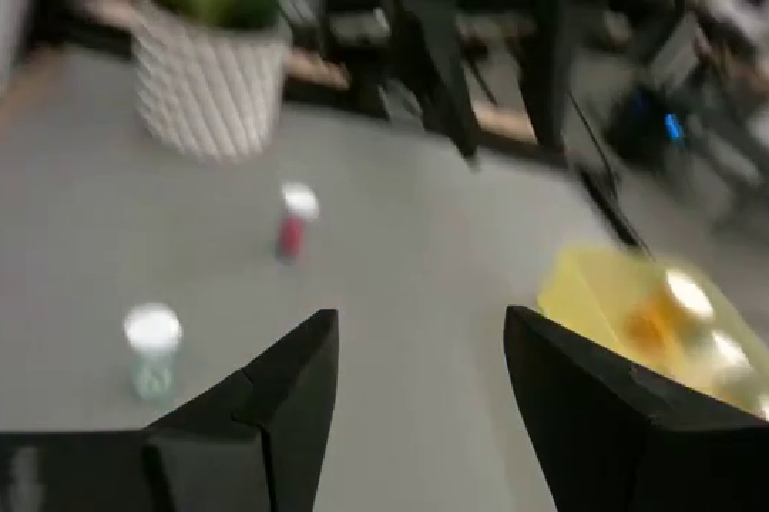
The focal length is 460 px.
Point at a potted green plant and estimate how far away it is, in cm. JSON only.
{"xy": [212, 78], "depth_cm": 39.2}
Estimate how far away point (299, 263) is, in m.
0.385
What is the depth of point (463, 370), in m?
0.362
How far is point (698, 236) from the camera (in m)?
2.813
